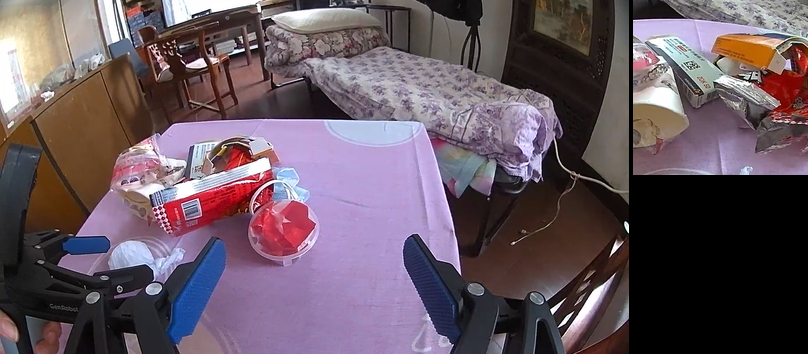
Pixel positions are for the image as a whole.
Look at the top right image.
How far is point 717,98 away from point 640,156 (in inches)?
3.68

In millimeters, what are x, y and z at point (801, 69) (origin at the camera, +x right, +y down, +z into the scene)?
(67, -19, 164)

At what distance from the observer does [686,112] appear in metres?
0.185

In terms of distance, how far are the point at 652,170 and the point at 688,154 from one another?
0.031m

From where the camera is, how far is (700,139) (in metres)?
0.166

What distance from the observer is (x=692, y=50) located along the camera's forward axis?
22.6cm

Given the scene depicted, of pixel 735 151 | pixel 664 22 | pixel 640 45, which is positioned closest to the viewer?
pixel 640 45

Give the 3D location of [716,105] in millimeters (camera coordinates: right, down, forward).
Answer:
(-4, 17, 197)

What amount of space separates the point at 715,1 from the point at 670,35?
71.8cm

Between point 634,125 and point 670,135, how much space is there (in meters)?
0.029

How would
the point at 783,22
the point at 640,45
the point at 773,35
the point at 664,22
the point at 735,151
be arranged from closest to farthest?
the point at 640,45
the point at 735,151
the point at 773,35
the point at 664,22
the point at 783,22

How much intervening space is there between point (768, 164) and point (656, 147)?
9.4 centimetres

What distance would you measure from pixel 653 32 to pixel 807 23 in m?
0.936

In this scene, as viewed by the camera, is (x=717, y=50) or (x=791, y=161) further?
(x=717, y=50)

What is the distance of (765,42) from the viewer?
17.4 centimetres

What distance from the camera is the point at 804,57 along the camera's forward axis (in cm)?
17.0

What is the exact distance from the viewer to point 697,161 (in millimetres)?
151

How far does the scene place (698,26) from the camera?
1.044 ft

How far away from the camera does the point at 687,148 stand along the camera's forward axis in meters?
0.158

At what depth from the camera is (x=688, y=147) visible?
15.9cm

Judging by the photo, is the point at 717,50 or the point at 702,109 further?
the point at 717,50

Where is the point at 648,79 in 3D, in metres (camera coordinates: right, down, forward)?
(-0.050, -0.007, 0.140)

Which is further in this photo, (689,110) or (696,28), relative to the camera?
(696,28)
